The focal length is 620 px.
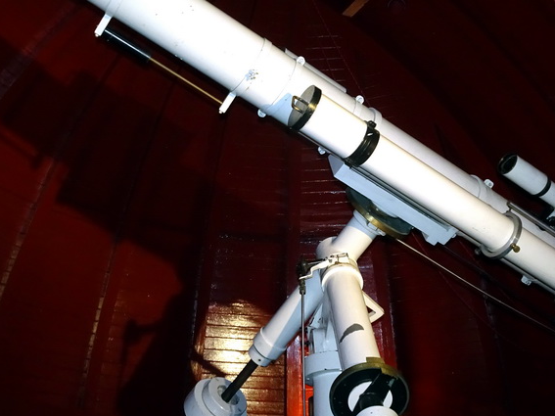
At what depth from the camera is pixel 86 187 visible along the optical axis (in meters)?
7.56

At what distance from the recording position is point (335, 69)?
8210 millimetres

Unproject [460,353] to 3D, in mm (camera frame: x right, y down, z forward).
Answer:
(2211, 1744, 7749)

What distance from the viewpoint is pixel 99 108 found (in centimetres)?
757

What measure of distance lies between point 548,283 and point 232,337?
157 inches

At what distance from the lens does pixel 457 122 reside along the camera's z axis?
8130mm

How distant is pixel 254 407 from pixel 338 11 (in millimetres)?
4902

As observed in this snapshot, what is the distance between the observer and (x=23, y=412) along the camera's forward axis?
6449 millimetres

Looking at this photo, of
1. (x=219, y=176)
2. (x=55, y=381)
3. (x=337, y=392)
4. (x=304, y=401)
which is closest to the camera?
(x=337, y=392)

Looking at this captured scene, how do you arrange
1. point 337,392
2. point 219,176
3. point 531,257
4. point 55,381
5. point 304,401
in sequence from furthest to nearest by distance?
point 219,176 → point 55,381 → point 531,257 → point 304,401 → point 337,392

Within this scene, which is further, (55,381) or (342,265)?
(55,381)

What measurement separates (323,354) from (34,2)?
5363mm

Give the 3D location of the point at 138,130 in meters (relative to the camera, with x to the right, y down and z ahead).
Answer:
(-1.77, -0.99, 7.88)

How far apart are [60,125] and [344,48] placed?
376 centimetres

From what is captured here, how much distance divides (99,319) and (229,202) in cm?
214

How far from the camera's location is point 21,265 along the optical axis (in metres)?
6.97

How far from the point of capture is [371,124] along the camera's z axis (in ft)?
14.1

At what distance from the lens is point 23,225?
7.10 metres

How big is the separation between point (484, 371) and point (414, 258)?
1534 mm

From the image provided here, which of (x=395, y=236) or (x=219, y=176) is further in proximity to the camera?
(x=219, y=176)

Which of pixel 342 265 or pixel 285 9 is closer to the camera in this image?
pixel 342 265

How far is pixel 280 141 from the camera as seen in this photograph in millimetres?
8499

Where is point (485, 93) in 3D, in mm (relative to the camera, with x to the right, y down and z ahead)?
(2642, -1455, 7814)
